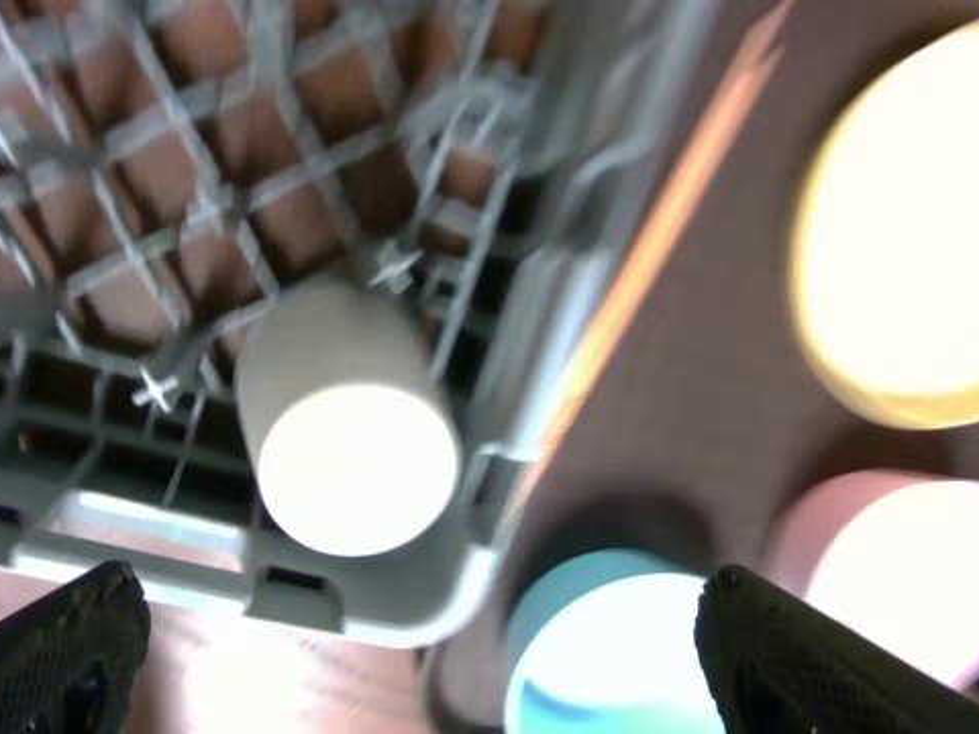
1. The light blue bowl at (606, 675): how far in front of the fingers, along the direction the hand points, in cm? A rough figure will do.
Around 17 centimetres.
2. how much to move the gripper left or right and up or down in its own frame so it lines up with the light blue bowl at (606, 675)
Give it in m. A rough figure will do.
0.10 metres right; 0.22 metres down.
